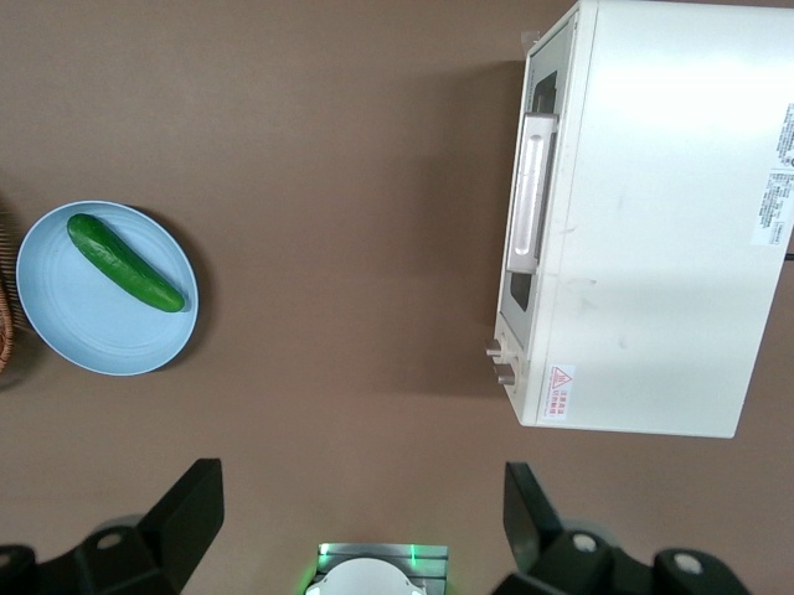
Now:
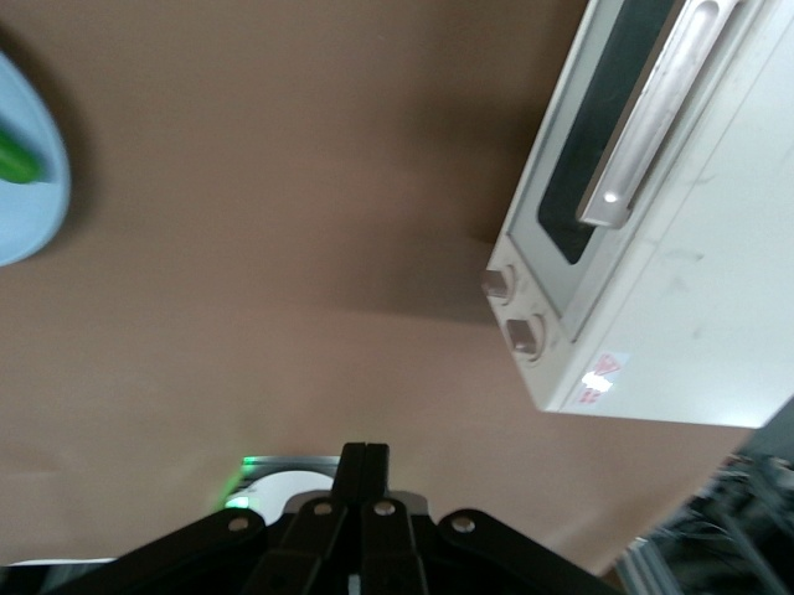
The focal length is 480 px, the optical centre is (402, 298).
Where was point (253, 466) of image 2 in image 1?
[326, 558]
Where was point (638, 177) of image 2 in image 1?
[533, 237]
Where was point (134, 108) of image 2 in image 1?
[239, 259]
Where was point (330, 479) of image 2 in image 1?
[395, 570]
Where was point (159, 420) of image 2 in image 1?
[249, 507]
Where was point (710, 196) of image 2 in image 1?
[580, 239]
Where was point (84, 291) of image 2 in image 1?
[201, 391]
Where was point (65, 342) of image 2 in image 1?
[185, 435]
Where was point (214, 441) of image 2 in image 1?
[292, 529]
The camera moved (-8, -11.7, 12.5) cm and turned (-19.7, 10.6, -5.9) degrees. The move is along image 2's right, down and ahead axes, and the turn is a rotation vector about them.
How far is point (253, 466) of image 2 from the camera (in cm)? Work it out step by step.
Same point in image 1: (326, 558)
Lens distortion: small
Corrected for the turn = (326, 558) rotated by (19.7, -10.6, 5.9) degrees = (228, 366)
Parallax in y = 366 - 466 = -100 px
Pixels from centre = 366 - 298 = 68 px
Depth = (focal length × move down - pixels from centre × move ahead) / parallax = (480 × (-11.7) - 68 × 12.5) / (-100) = (-5616 - 850) / (-100) = -6466 / (-100) = 64.7 cm
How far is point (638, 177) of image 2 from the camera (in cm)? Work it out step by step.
Same point in image 1: (533, 237)
Lens distortion: small
Corrected for the turn = (533, 237) rotated by (19.7, -10.6, 5.9) degrees = (464, 71)
Parallax in x = 464 - 638 = -174 px
Pixels from centre = 464 - 402 = 62 px
Depth = (focal length × move right - pixels from centre × move ahead) / parallax = (480 × (-8) - 62 × 12.5) / (-174) = (-3840 - 775) / (-174) = -4615 / (-174) = 26.5 cm
